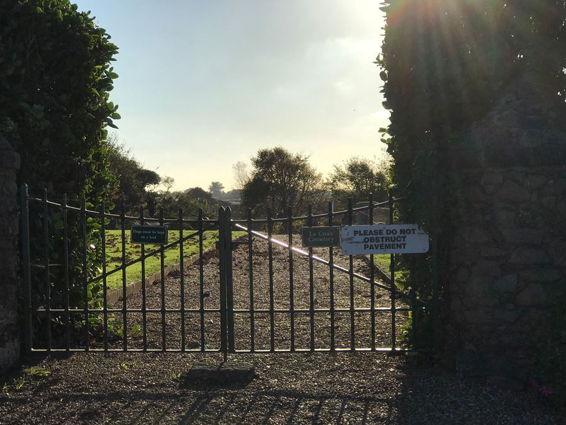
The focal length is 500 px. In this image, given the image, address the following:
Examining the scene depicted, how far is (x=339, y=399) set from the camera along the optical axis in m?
4.37

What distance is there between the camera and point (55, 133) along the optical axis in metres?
5.88

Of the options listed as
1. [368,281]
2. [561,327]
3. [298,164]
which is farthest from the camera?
[298,164]

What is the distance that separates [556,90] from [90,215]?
519 cm

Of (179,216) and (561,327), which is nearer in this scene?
(561,327)

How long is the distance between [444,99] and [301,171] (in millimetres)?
28468

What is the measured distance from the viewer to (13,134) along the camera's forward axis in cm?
548

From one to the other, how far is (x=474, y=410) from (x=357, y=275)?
1.60m

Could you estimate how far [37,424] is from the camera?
13.3ft

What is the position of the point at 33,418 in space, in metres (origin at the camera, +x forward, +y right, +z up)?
(4.16, -2.04, -1.68)

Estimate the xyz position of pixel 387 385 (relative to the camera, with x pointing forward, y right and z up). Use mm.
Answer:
(4650, 974, -1608)

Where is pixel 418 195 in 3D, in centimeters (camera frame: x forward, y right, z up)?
(477, 130, 16)

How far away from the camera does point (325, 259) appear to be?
15.4 meters

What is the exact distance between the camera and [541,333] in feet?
14.4

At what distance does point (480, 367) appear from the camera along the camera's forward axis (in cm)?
463

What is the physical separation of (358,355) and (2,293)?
150 inches

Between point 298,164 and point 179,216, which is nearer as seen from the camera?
point 179,216

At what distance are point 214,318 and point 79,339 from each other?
207cm

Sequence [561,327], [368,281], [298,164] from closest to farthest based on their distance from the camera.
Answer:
[561,327], [368,281], [298,164]

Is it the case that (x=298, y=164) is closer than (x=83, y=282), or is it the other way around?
(x=83, y=282)

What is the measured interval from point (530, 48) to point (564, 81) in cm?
53

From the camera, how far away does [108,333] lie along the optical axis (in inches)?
254

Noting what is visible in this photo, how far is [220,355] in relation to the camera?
18.8ft
